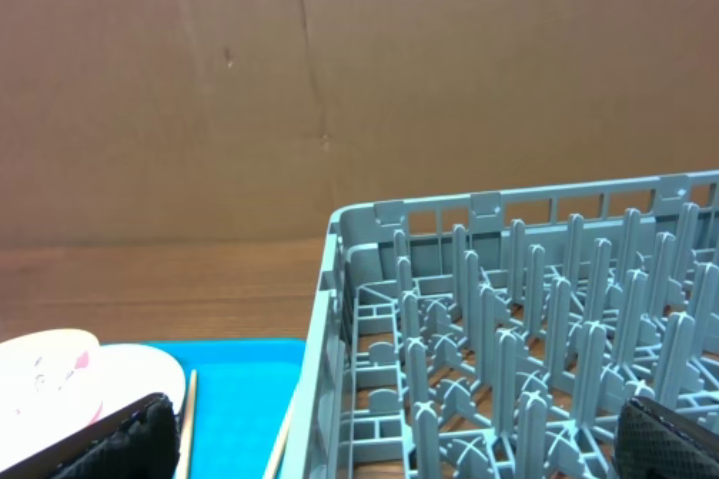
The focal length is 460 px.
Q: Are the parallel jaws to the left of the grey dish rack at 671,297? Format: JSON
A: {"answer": true}
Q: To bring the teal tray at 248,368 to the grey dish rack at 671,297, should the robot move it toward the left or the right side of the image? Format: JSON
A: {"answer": "right"}
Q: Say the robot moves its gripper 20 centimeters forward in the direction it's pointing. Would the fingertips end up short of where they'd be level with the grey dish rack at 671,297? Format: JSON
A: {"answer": true}
